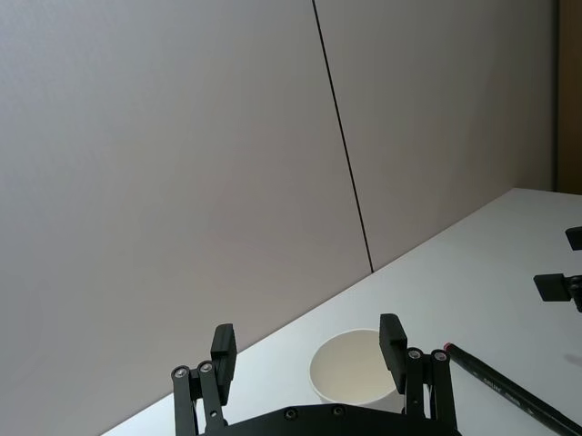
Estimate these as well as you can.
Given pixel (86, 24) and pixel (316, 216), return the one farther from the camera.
Pixel (316, 216)
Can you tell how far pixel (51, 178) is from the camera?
15.2 inches
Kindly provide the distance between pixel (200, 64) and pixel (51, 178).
8.5 inches
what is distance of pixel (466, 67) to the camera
25.9 inches
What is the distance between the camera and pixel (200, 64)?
17.5 inches
